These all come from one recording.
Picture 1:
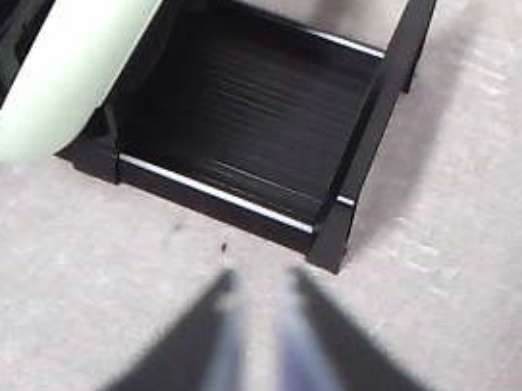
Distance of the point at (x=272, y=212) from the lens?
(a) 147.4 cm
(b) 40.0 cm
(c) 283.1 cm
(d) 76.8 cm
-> b
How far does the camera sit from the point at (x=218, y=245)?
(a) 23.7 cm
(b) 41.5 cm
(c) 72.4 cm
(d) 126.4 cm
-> b
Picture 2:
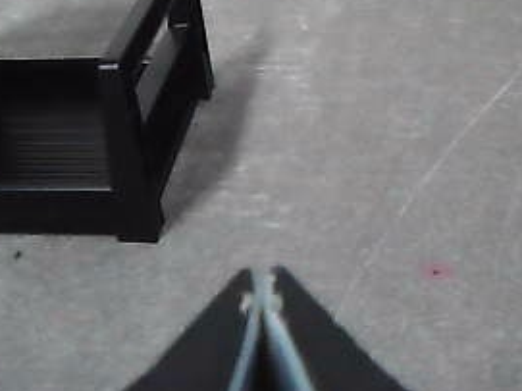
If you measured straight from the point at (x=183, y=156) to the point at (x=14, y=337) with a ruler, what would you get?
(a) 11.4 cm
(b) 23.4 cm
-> a
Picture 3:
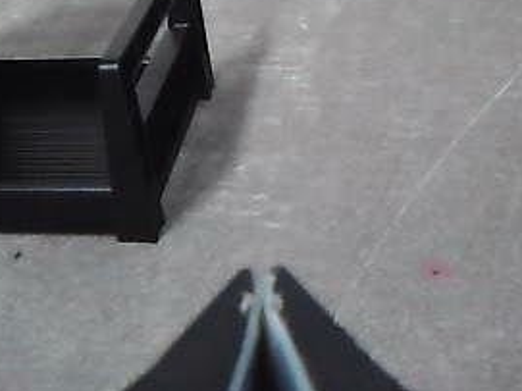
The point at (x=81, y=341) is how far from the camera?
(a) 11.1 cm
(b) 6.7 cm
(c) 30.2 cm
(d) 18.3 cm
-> c
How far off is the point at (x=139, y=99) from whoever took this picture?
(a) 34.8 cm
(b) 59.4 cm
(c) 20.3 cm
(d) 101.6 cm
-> a
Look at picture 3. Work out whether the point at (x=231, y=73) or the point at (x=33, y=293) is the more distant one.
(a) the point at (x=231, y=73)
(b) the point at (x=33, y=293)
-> a
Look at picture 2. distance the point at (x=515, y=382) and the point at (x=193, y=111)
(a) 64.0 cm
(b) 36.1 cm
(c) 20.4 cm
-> c
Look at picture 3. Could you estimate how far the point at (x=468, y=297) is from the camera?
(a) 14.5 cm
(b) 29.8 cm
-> b
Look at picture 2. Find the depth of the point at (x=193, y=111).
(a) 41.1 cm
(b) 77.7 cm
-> a
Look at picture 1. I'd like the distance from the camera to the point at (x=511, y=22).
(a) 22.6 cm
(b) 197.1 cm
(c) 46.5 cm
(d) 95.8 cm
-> c
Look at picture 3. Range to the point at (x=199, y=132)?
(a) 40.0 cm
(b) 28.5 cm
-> a
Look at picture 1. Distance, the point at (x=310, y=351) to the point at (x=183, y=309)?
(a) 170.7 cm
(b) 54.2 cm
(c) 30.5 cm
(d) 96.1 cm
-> c
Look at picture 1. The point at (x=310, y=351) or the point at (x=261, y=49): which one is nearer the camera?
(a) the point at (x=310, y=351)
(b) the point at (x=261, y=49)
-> a
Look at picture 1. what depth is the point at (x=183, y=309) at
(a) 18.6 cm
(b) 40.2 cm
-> b
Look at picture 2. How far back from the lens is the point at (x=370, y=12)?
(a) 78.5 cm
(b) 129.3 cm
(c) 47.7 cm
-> c
